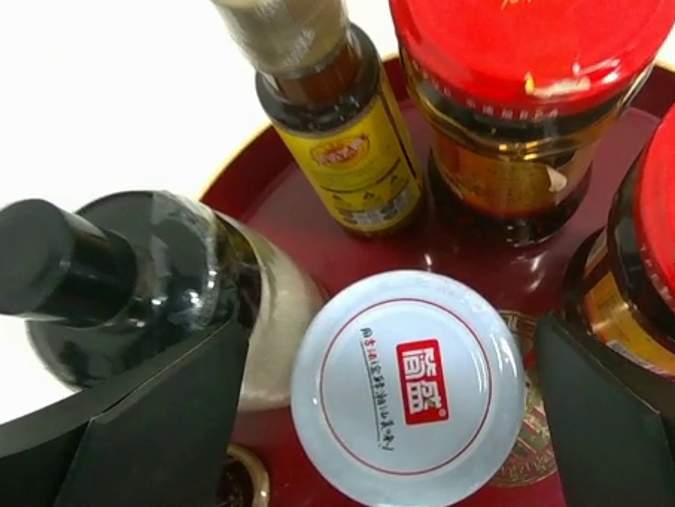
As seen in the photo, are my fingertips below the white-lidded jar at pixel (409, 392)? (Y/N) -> N
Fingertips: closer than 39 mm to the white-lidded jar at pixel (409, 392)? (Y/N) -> Y
